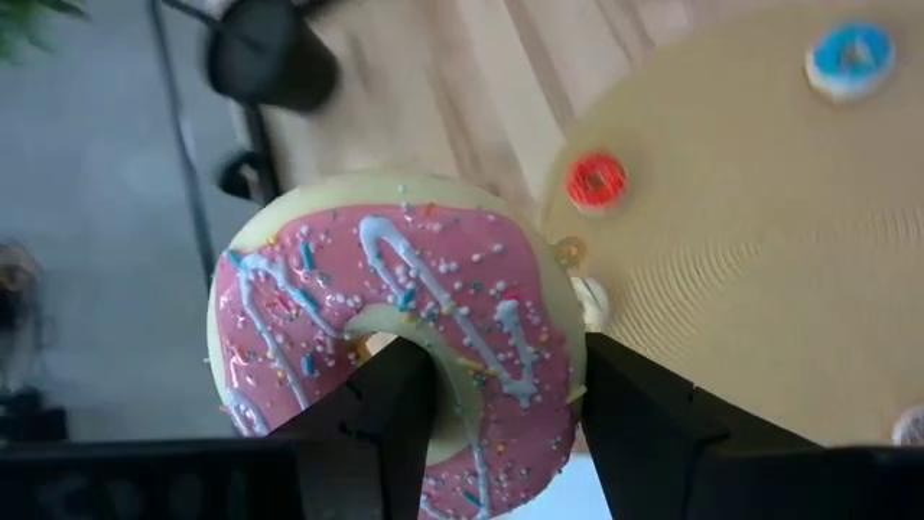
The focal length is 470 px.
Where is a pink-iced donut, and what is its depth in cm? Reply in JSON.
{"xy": [386, 252], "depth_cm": 7.8}
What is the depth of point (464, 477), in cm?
9.3
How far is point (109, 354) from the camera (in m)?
2.059
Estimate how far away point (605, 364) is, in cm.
8.5
